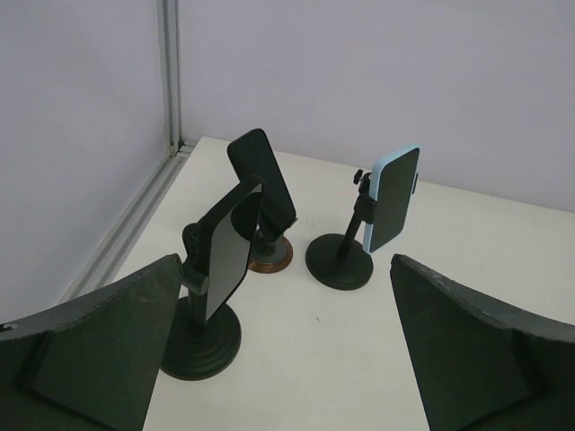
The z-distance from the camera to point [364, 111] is 73.6 centimeters.
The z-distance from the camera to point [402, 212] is 47.1 centimeters.
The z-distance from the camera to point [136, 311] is 10.6 centimeters.
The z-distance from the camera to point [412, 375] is 45.6 centimeters.
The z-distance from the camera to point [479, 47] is 63.0 centimeters.
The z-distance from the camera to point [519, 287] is 60.7 centimeters.
